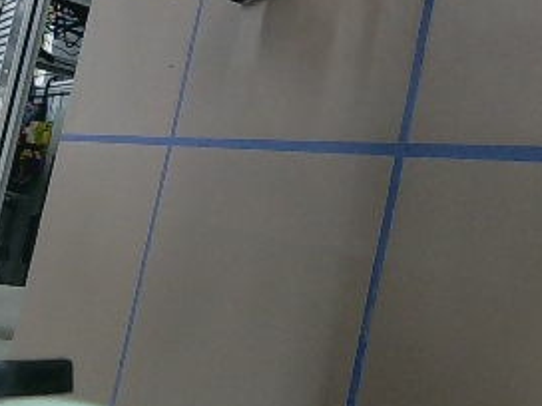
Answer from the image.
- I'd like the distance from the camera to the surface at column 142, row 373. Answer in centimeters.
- about 98.4 cm
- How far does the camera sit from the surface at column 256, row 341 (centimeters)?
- about 80.9 cm
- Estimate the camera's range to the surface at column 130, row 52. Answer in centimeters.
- about 119.8 cm
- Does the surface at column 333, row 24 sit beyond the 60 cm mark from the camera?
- yes
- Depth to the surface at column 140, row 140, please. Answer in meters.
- about 1.114 m
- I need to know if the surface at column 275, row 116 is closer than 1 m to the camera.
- yes
